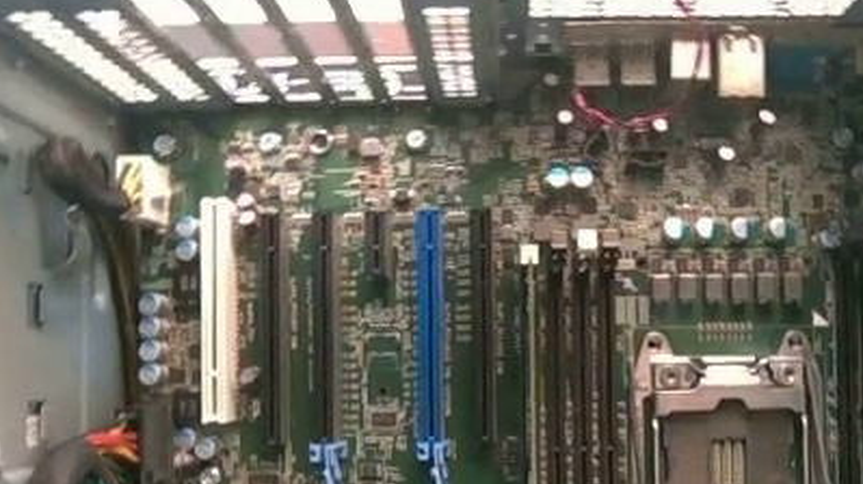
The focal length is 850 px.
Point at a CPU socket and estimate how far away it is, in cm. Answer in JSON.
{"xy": [729, 439], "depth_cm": 34.0}
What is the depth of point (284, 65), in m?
0.301
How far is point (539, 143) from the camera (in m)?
0.345
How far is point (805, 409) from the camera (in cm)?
33.9
